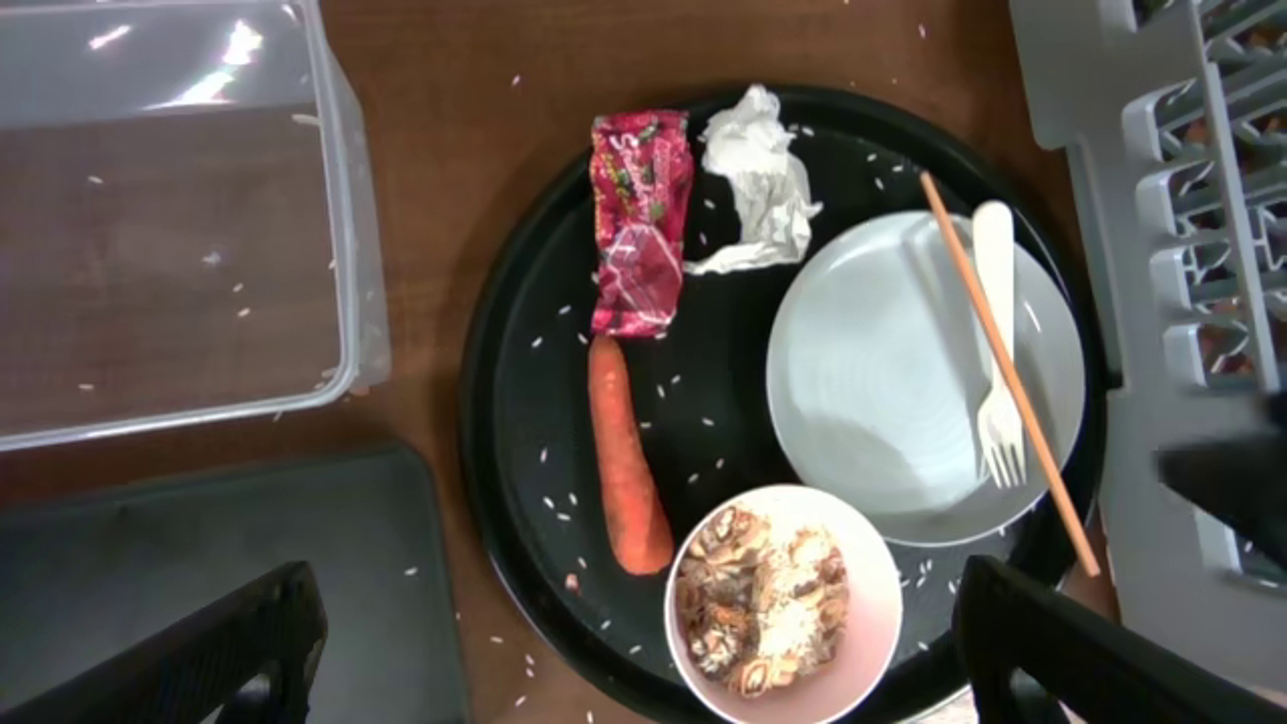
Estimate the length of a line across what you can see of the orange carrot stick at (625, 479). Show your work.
Physical size ~ 12.4 cm
Opposite edges: (589, 344), (650, 574)
Apparent size = sqrt((650 - 589)**2 + (574 - 344)**2) = 238 px
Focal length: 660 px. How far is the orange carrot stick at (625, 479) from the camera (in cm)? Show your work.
Distance = focal length * physical size / apparent size = 660 * 12.4 / 238 = 34.4 cm
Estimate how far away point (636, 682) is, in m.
0.357
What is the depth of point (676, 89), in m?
0.384
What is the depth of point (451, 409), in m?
0.360
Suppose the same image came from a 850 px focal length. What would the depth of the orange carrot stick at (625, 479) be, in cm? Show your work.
Distance = focal length * physical size / apparent size = 850 * 12.4 / 238 = 44.3 cm
